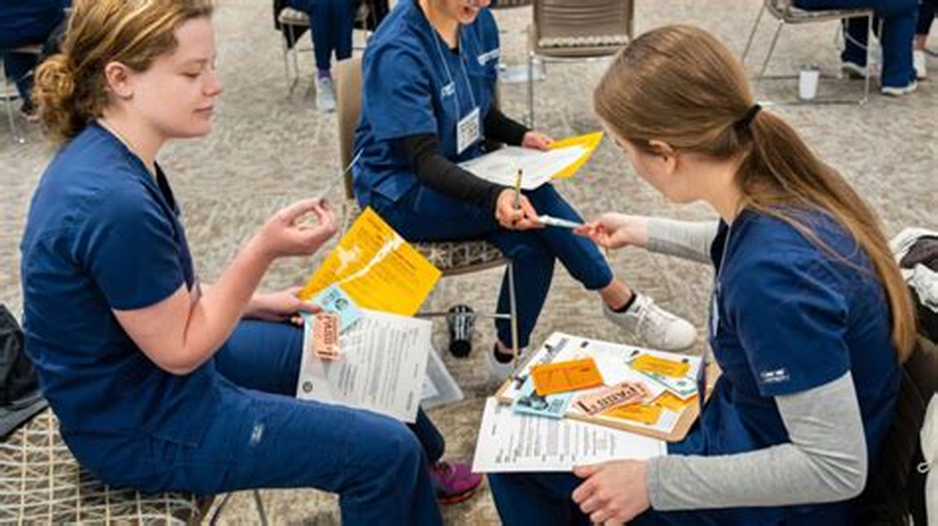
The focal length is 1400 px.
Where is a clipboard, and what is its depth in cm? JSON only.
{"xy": [616, 422], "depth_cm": 210.7}
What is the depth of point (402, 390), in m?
2.343
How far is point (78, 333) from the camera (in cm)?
194.8
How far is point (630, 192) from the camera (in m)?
4.069
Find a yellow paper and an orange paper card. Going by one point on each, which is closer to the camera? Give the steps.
Yellow paper: pixel (376, 269), depth ≈ 252.3 cm
Orange paper card: pixel (566, 376), depth ≈ 221.9 cm
Compare the depths: 221.9 < 252.3
Closer: orange paper card
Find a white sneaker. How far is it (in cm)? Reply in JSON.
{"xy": [654, 325], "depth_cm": 305.9}
